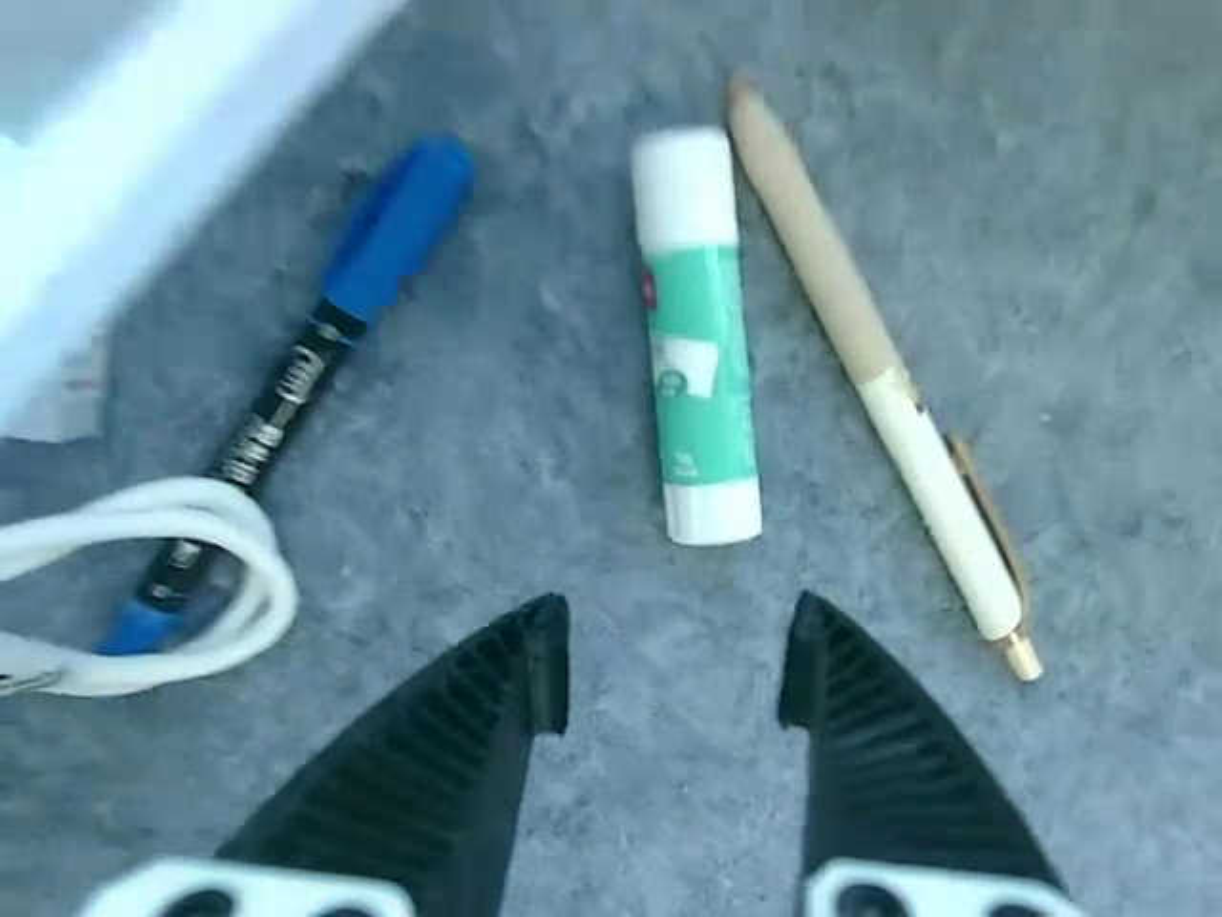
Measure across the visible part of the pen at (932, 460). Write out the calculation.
Actual span ≈ 14.2 cm
Endpoints: (737, 79), (1041, 673)
Apparent span = sqrt((1041 - 737)^2 + (673 - 79)^2) = 667 px
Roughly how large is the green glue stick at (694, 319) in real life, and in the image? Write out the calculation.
Actual span ≈ 8.1 cm
Endpoints: (678, 128), (713, 545)
Apparent span = sqrt((713 - 678)^2 + (545 - 128)^2) = 418 px
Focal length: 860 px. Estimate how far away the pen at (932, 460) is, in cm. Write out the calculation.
Distance from the camera = focal length * actual span / apparent span = 860 * 14.2 / 667 = 18.3 cm
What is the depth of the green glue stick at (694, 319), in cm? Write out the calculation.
Distance from the camera = focal length * actual span / apparent span = 860 * 8.1 / 418 = 16.7 cm
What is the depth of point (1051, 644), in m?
0.195
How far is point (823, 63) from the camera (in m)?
0.181
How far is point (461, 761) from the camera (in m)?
0.094
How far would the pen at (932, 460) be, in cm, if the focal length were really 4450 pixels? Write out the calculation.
Distance from the camera = focal length * actual span / apparent span = 4450 * 14.2 / 667 = 94.7 cm
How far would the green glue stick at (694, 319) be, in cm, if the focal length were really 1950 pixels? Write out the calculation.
Distance from the camera = focal length * actual span / apparent span = 1950 * 8.1 / 418 = 37.8 cm
